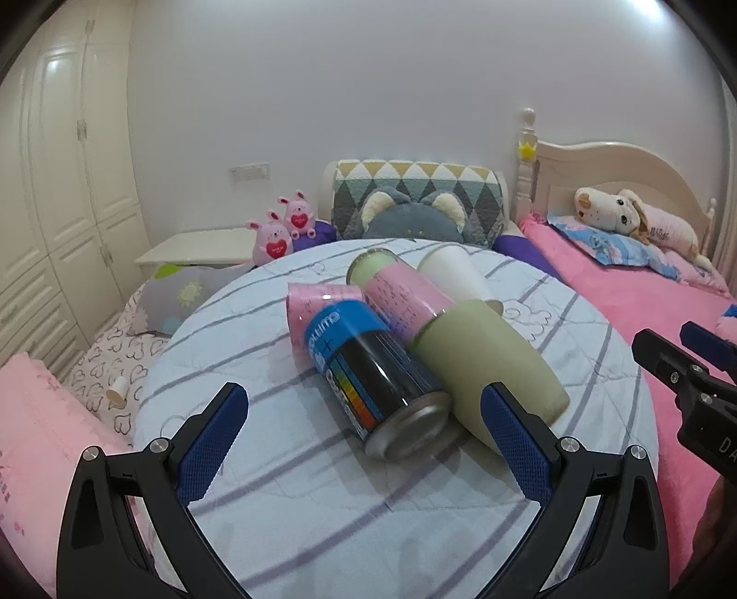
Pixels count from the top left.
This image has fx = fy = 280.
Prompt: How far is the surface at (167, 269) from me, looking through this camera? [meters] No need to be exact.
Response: Close to 1.04 meters.

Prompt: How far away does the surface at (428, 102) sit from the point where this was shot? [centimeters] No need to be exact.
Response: Estimated at 93 centimeters.

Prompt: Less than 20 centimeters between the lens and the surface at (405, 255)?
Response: no

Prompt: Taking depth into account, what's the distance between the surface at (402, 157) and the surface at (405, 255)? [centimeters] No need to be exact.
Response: Around 86 centimeters, point to point.

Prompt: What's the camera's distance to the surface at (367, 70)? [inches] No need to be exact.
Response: Its depth is about 35 inches.

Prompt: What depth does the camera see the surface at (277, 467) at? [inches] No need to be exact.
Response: Around 6 inches.

